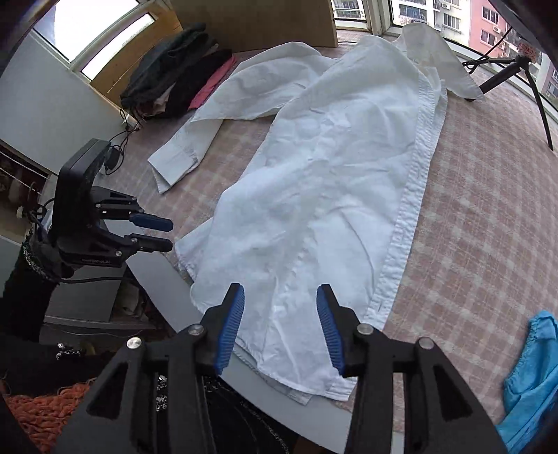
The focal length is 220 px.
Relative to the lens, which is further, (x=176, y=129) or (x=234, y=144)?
(x=176, y=129)

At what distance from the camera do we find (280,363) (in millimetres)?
210

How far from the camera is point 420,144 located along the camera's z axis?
0.703 ft

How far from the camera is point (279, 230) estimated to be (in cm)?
24.4

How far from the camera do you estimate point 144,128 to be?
52.6 cm

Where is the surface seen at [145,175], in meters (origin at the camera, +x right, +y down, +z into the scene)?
(-0.314, -0.131, 0.422)

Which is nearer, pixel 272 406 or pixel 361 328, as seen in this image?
pixel 361 328

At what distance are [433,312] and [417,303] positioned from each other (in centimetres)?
2.4

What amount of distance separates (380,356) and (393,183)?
0.204 metres

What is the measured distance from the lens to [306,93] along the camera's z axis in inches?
10.84

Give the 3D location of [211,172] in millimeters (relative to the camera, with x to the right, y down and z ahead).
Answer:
(-113, -99, 337)

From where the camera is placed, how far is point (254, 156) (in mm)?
292

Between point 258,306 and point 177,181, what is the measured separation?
10.33 inches

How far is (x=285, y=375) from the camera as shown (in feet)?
0.668

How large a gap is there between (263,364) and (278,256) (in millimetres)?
129

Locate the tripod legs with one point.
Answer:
(501, 77)

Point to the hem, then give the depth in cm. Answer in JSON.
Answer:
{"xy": [300, 366], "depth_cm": 20.3}

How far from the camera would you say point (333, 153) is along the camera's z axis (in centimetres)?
24.4

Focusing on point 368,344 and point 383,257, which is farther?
point 383,257
